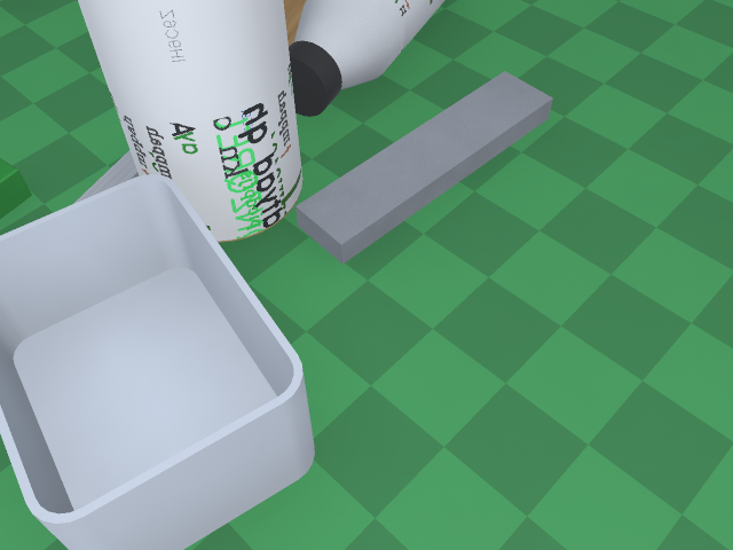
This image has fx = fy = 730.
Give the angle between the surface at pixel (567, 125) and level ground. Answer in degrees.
0°.

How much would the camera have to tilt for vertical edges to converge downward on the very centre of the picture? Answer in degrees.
38°.

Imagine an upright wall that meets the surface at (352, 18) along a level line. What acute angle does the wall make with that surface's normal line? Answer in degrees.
35°.

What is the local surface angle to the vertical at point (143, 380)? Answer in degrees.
90°.

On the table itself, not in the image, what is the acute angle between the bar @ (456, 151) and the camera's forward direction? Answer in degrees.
48°.

